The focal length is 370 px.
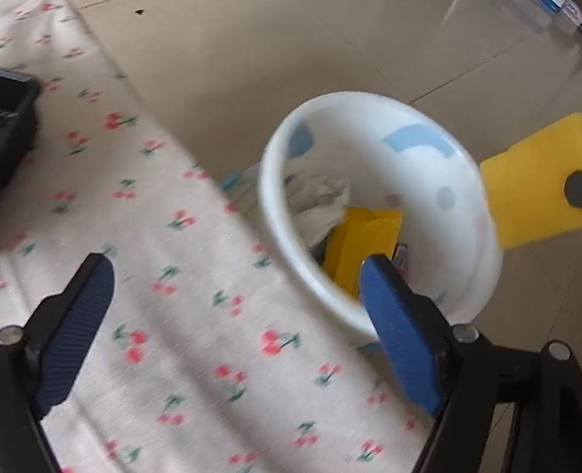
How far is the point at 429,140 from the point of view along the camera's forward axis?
11.45 inches

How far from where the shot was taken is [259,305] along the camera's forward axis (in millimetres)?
176

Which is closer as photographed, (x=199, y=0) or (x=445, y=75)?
(x=199, y=0)

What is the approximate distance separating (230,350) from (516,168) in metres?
0.177

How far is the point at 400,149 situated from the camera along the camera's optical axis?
31.0 centimetres

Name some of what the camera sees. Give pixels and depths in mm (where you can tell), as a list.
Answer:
- cherry-print tablecloth [161,362]: 149 mm
- yellow wrapper [363,248]
- white bin [378,119]: 290 mm
- sponge [540,188]: 167 mm

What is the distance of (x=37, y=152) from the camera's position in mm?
165

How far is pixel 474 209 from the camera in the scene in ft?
0.902

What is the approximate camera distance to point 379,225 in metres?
0.309

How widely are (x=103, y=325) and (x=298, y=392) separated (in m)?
0.093

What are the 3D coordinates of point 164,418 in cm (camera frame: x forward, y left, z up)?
(13.9, 5.0, -8.1)

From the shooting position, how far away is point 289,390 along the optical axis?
0.535 ft

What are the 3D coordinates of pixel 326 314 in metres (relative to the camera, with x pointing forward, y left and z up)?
(0.187, -0.019, -0.040)

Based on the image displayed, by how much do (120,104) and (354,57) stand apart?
719 millimetres

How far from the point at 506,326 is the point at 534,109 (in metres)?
0.764

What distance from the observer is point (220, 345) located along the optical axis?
6.40 inches

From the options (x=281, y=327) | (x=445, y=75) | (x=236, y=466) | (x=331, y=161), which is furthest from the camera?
(x=445, y=75)

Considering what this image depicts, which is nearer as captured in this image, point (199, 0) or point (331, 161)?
point (331, 161)
